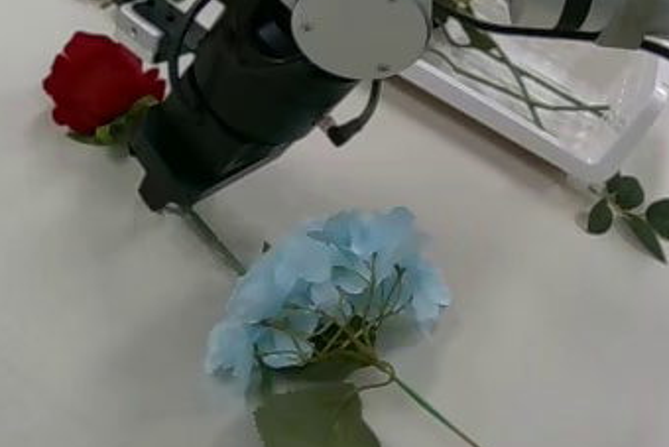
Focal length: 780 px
Which would survive longer if the image were gradually cropped from the left: the red rose at (91, 83) or the blue hydrangea?
a: the blue hydrangea
b: the red rose
Answer: a
If I poke the left side of the red rose at (91, 83), as seen in the image, does it move closer to the blue hydrangea?
a: yes
b: no
Answer: a
Scrolling through this picture from its lower end, which of the red rose at (91, 83) or the blue hydrangea do you come across first?
a: the red rose
b: the blue hydrangea
Answer: b
